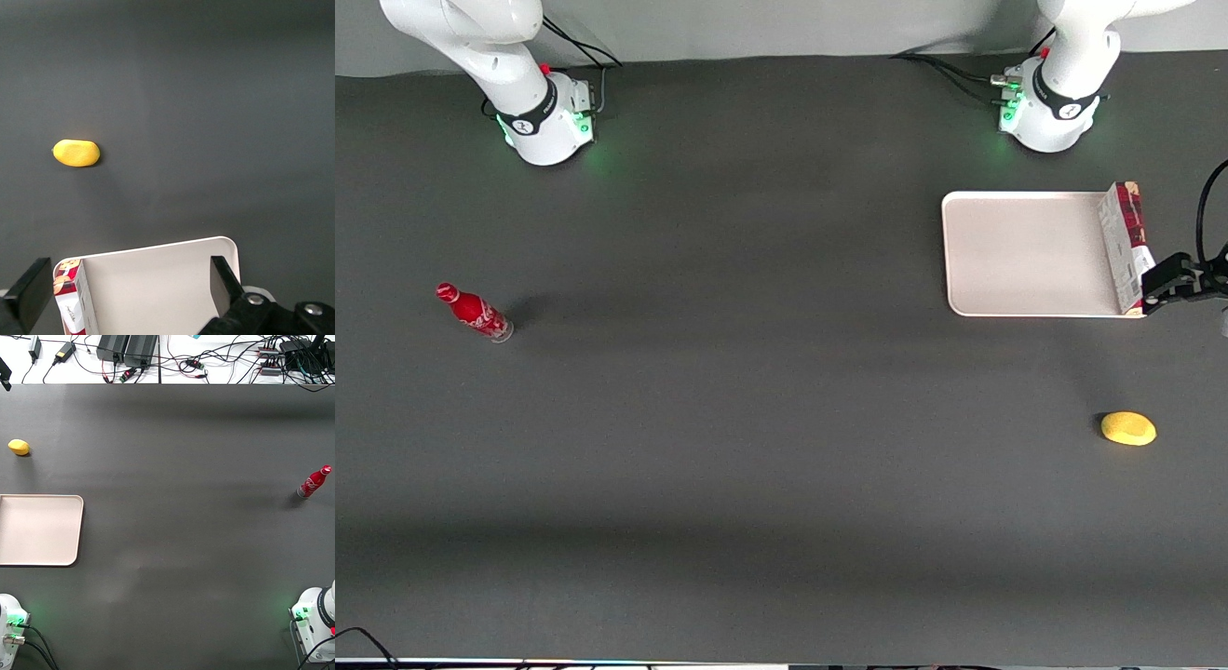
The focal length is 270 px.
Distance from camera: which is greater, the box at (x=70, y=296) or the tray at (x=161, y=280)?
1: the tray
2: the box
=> 1
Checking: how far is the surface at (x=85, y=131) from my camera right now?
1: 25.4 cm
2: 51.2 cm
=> 2
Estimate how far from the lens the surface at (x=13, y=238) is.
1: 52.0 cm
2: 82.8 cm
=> 1
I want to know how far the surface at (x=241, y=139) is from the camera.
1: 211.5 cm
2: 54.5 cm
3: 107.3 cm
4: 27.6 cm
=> 2
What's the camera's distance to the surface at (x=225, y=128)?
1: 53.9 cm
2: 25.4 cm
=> 1
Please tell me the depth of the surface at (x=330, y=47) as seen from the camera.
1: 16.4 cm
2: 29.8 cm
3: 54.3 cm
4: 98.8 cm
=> 3
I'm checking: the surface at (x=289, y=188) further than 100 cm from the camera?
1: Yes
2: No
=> 2
